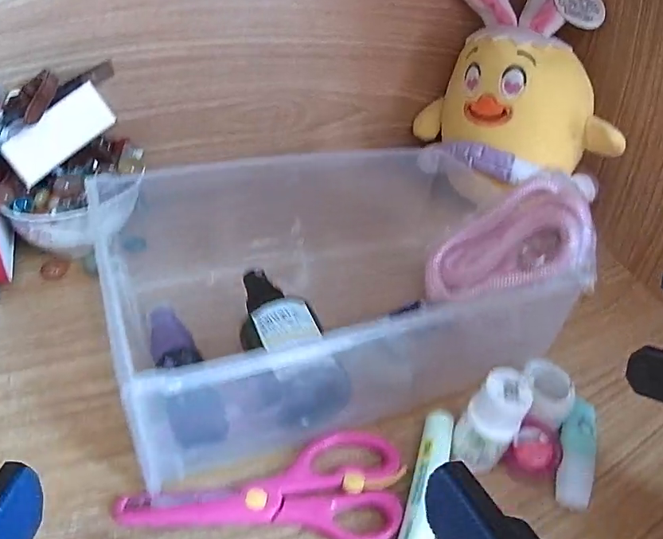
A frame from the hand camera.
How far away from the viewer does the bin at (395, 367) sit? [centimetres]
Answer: About 21.6 cm from the camera.
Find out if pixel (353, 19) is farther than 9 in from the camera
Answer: Yes.
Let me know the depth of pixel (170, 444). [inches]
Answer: Looks like 6.9 in.
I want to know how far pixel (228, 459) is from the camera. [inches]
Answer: It's roughly 8.1 in from the lens.
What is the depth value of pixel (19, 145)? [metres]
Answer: Pixel (19, 145) sits about 0.255 m away.
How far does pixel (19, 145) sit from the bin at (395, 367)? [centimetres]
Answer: Around 25.7 cm, point to point.
